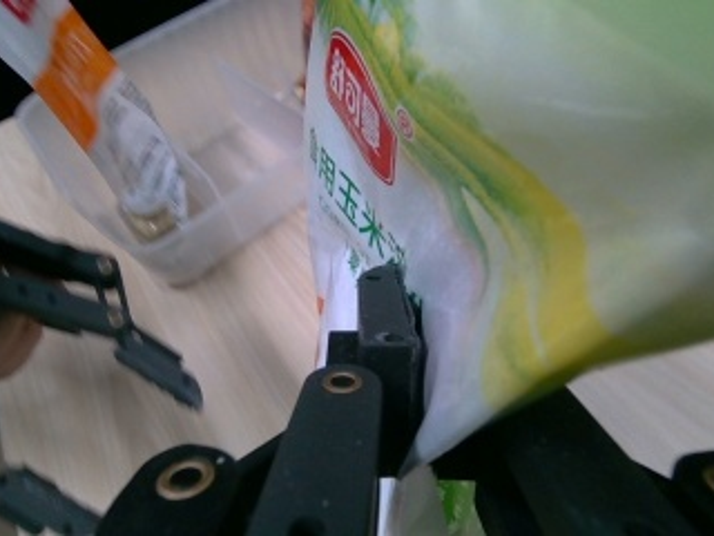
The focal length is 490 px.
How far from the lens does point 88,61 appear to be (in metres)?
0.28

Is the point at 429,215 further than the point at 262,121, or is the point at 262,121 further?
the point at 262,121

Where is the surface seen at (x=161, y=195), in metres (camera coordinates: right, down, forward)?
(-0.120, -0.045, 0.298)

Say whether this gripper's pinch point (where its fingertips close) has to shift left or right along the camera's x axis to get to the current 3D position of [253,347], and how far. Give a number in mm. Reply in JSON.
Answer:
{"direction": "left", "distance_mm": 71}

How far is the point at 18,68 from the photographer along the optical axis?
8.27 inches

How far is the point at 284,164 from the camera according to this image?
1.033 feet

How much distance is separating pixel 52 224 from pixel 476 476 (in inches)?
16.38

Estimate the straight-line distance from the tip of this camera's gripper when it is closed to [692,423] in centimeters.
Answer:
19.8

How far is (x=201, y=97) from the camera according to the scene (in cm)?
40.3

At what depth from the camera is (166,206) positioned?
11.63 inches

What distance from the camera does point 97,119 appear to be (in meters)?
0.26

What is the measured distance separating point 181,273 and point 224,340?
0.06 m

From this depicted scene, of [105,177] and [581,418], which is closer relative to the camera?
[581,418]

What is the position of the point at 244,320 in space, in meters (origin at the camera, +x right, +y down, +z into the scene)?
(-0.070, 0.033, 0.303)

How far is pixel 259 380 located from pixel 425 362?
0.21 meters

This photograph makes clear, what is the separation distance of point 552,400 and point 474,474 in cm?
1.6

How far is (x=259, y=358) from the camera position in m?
0.28

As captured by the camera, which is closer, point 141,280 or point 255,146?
point 141,280

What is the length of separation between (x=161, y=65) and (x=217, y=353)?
9.13 inches

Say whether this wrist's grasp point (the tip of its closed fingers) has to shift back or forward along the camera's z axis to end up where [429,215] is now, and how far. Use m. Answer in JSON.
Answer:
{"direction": "back", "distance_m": 0.018}

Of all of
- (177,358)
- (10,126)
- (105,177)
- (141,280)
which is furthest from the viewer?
(10,126)

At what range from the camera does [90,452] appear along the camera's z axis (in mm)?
266

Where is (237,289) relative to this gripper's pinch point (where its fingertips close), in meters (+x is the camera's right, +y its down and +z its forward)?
(-0.087, 0.007, 0.206)

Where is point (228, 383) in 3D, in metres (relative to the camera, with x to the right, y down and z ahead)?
(-0.074, 0.066, 0.279)

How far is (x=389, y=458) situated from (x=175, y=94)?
1.264ft

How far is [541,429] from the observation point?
0.06 metres

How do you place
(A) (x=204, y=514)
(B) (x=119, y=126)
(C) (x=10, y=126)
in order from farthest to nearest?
(C) (x=10, y=126) → (B) (x=119, y=126) → (A) (x=204, y=514)
